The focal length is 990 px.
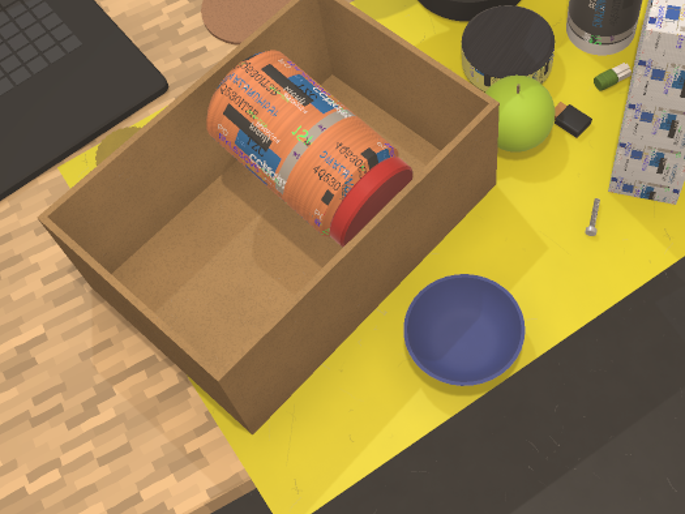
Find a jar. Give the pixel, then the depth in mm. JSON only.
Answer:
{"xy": [305, 145], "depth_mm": 734}

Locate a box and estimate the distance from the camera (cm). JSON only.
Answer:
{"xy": [677, 67], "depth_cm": 68.4}

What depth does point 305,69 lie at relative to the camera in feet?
2.950

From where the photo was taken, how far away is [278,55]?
0.777 m

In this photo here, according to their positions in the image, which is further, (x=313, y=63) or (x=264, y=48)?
(x=313, y=63)

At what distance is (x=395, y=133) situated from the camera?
2.946 ft

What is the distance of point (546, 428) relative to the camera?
172.3 centimetres

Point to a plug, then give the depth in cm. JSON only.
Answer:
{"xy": [612, 76], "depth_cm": 88.8}

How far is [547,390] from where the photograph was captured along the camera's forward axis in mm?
1754

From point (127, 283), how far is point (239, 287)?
3.83 inches

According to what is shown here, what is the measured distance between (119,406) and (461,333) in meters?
0.281

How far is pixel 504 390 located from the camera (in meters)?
1.764

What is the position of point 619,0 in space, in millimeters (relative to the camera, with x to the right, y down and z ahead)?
(241, -224, 851)

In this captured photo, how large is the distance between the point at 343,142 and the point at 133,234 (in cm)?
22.4

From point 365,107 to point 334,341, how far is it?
23.9 centimetres

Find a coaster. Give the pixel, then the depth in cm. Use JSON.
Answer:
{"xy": [243, 4], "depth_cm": 98.9}

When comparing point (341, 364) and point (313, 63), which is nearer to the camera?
point (341, 364)

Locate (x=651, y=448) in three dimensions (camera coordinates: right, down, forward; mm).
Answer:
(534, 331, 1684)

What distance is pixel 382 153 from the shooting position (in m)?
0.737

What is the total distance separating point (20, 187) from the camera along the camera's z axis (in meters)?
0.917
